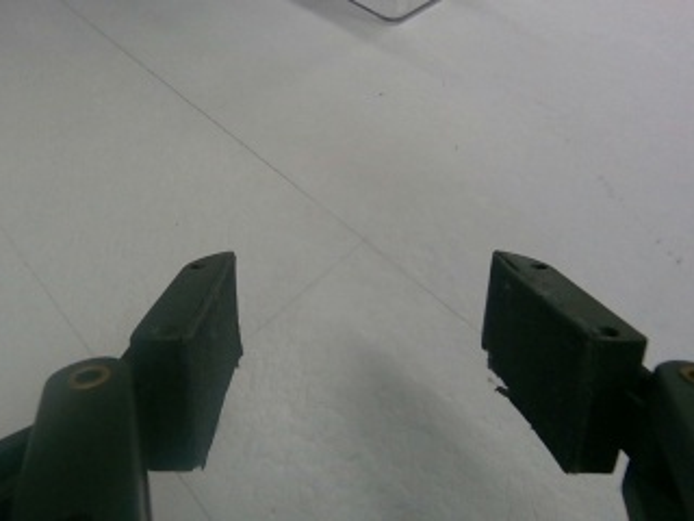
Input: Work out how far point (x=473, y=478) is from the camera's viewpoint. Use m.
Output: 0.130 meters.
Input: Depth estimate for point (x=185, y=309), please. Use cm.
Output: 7.6 centimeters.
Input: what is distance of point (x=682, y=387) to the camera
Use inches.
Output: 2.6 inches.
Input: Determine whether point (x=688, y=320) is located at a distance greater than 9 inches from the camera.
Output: No.
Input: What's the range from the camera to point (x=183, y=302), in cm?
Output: 7.8 centimeters.
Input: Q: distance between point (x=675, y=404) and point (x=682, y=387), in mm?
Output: 5 millimeters.
